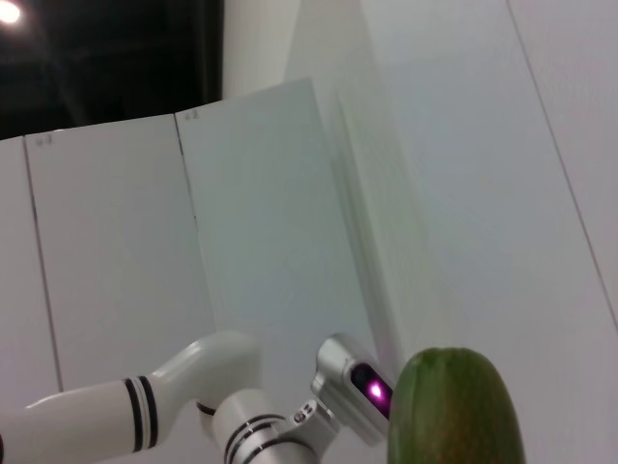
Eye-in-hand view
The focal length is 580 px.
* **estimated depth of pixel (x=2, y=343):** 123 cm
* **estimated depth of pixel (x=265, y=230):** 130 cm
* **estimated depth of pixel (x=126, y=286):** 127 cm
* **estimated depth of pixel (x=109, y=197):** 131 cm
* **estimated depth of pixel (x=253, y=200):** 131 cm
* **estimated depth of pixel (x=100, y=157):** 133 cm
